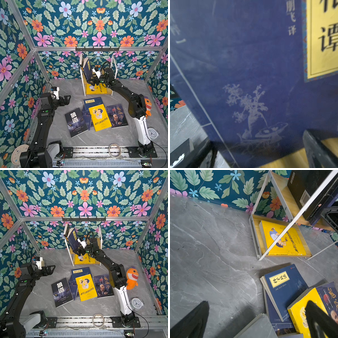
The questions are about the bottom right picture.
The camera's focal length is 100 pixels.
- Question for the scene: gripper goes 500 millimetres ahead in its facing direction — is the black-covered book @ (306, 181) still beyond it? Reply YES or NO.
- NO
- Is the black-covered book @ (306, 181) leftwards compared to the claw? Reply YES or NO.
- NO
